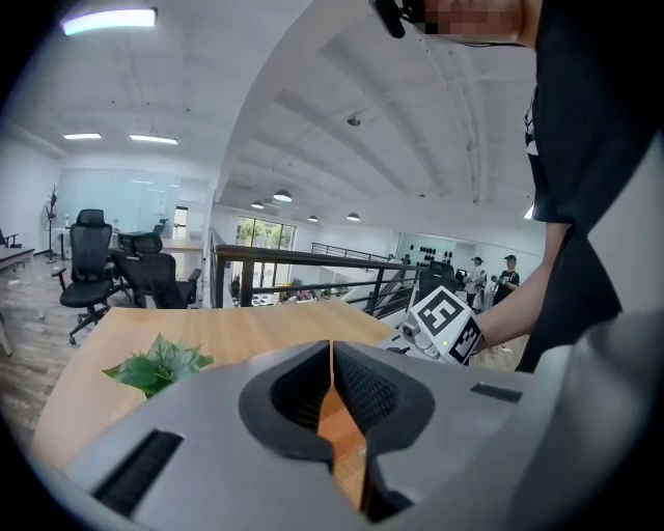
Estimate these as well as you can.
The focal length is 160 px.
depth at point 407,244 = 5.93 m.
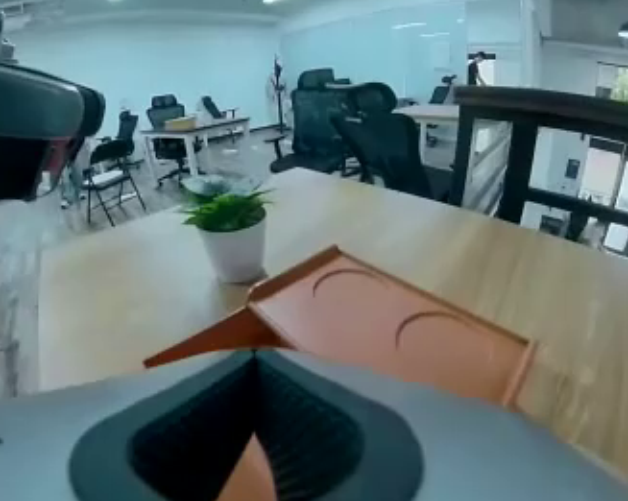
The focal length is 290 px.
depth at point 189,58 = 4.46 m.
